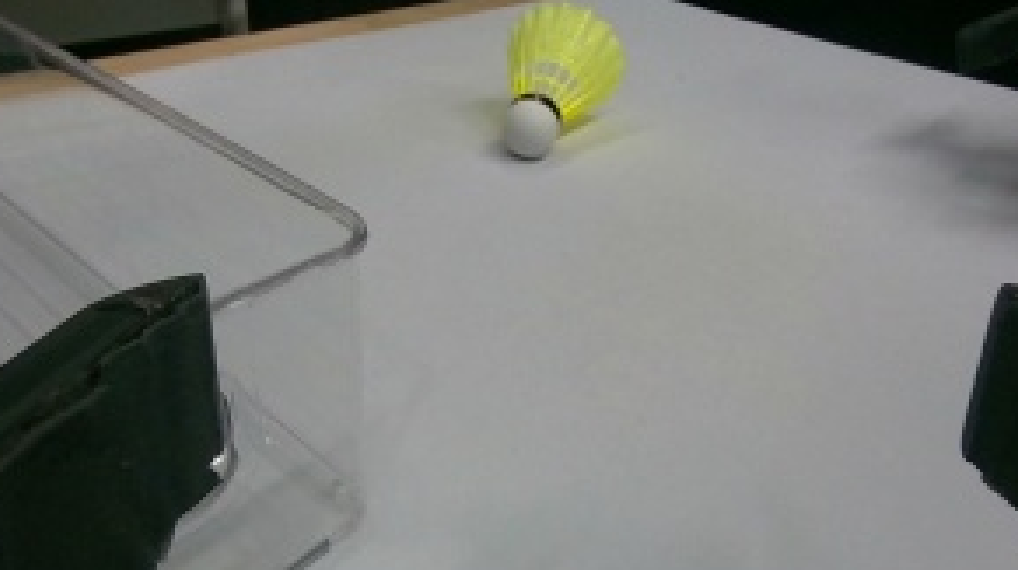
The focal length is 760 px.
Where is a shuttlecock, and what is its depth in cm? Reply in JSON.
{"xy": [564, 54], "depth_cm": 38.1}
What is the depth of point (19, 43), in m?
0.23
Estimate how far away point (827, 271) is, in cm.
30.7
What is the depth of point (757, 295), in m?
0.29
